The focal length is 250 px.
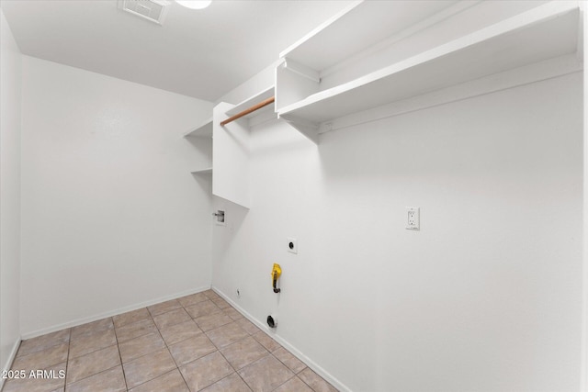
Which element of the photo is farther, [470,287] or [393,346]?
[393,346]

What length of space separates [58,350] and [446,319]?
286 cm

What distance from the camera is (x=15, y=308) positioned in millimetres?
1984

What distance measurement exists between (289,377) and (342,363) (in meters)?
0.41

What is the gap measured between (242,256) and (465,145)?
2203mm

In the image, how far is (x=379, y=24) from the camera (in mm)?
1254

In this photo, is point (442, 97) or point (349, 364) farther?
point (349, 364)

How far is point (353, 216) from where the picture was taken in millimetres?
1566

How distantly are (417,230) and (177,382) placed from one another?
1862mm

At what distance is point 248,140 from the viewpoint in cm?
247

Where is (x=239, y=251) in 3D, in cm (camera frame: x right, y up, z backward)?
(-60, -60, -269)

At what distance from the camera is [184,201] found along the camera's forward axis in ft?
10.0

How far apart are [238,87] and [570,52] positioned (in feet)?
8.32

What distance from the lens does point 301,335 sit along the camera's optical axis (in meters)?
1.92

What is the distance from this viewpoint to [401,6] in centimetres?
114

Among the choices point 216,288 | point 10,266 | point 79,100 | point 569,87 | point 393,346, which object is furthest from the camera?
point 216,288

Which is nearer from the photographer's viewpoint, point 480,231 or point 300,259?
point 480,231

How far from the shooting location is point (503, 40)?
0.77m

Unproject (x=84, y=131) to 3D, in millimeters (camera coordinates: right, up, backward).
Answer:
(-2050, 631, -2424)

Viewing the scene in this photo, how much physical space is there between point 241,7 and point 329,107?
857mm

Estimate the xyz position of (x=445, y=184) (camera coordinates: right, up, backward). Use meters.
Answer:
(0.72, 0.06, -1.17)

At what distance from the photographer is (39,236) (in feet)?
7.30

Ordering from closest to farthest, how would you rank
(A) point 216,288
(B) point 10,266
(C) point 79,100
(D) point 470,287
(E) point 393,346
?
1. (D) point 470,287
2. (E) point 393,346
3. (B) point 10,266
4. (C) point 79,100
5. (A) point 216,288
